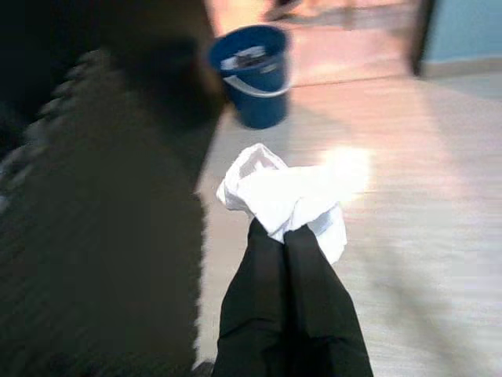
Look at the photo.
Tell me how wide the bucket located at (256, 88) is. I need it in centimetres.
21.7
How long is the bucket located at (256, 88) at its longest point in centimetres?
35.7
